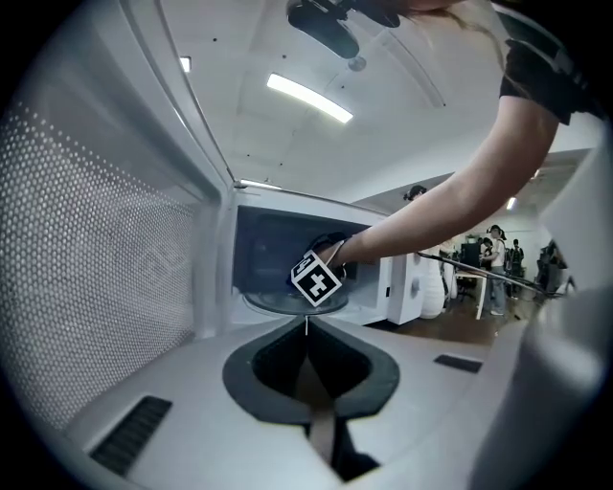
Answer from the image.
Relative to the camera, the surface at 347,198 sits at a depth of 10.9ft.
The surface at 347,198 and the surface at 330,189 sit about 2.4ft from each other.
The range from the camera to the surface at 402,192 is 7.8ft.
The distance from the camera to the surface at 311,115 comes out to 8.0ft.
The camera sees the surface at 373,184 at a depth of 8.9ft.
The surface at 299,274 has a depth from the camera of 0.8ft.
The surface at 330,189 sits 12.6ft from the camera.
